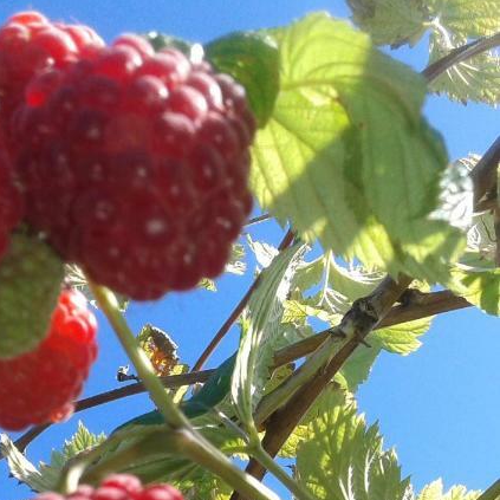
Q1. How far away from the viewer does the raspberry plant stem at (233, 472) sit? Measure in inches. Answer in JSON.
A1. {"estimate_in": 6.0}

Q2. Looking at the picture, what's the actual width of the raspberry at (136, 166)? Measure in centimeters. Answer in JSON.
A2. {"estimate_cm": 2.1}

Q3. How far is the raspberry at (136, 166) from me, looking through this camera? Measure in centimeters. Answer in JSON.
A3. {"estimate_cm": 13.0}

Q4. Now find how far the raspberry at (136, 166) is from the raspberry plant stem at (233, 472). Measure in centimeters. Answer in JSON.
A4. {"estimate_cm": 3.5}

